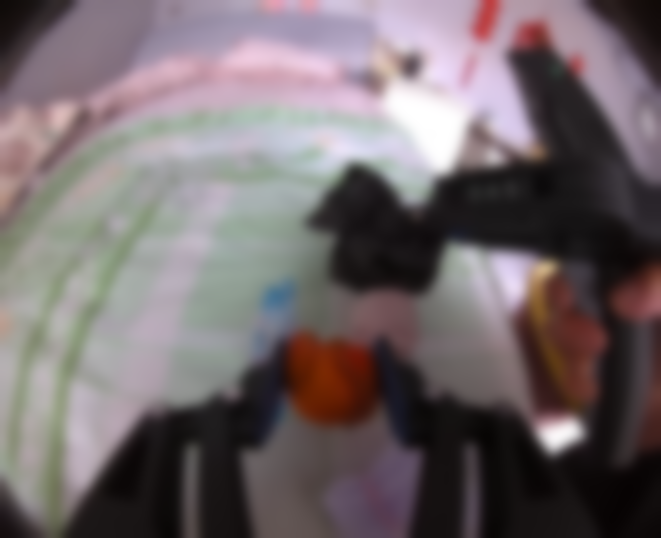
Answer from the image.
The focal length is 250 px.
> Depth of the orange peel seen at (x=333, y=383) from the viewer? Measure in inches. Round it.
4 inches
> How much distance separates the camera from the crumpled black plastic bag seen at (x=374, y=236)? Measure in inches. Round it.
6 inches
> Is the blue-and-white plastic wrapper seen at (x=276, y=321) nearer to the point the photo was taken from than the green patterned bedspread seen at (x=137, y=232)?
Yes
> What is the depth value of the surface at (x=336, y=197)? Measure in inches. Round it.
8 inches
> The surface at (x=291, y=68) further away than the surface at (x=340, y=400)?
Yes
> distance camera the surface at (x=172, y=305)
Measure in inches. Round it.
7 inches
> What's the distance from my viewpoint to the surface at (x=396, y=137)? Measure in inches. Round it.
21 inches
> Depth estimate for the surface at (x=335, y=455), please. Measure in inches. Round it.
5 inches
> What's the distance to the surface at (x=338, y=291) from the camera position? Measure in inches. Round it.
9 inches
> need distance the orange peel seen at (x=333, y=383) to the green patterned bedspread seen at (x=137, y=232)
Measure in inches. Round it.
11 inches
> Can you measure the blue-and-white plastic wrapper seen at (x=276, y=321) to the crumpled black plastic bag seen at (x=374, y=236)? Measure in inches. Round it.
3 inches
